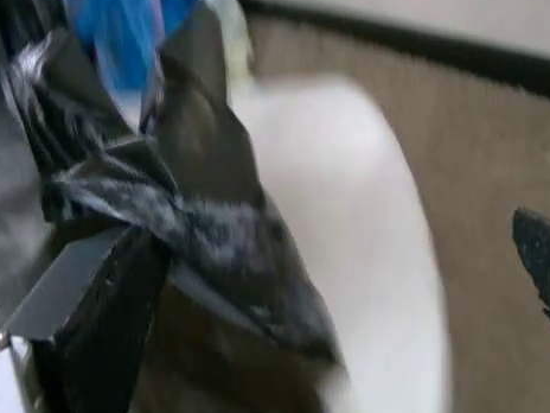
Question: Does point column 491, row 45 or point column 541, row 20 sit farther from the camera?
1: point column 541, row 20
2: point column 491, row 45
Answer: 2

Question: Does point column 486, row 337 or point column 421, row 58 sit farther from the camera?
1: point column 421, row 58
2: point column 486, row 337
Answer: 1

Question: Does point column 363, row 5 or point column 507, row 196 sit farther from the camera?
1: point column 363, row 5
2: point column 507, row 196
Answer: 1

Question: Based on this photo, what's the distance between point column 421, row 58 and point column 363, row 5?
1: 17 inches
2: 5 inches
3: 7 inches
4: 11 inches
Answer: 2

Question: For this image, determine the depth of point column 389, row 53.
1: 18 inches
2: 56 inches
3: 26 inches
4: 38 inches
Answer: 3

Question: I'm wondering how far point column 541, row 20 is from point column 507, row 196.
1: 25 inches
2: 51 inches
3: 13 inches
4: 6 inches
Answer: 4

